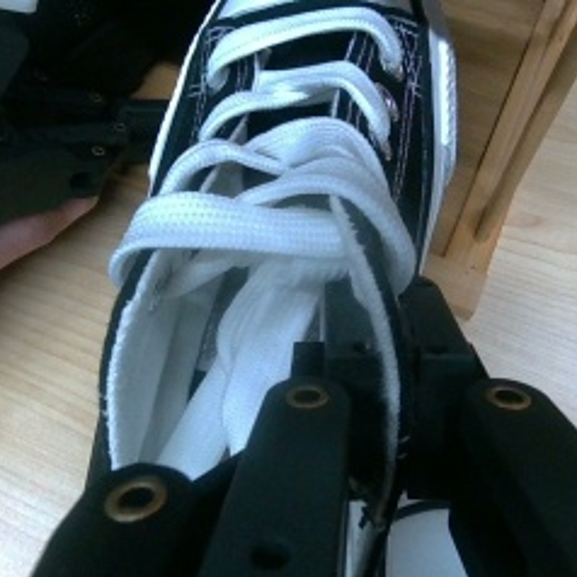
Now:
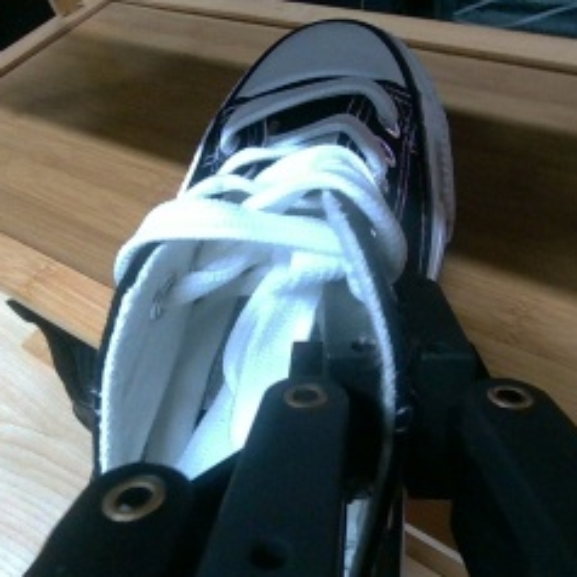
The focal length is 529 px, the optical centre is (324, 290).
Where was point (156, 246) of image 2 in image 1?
moved
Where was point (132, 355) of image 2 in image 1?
moved
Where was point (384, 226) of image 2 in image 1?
moved
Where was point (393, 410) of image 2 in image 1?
moved
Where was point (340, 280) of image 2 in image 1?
moved
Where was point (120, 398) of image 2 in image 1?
moved
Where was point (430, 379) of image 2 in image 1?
on the gripper
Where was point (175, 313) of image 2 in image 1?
moved
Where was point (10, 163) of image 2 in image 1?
out of view
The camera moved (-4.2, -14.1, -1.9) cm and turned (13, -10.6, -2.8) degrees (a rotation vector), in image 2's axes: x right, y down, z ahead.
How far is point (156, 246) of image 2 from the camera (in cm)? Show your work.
In image 1: it moved, so can't triangulate
Estimated depth ≈ 10.3 cm
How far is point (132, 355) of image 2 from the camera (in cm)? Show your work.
In image 1: it moved, so can't triangulate
Estimated depth ≈ 10.8 cm
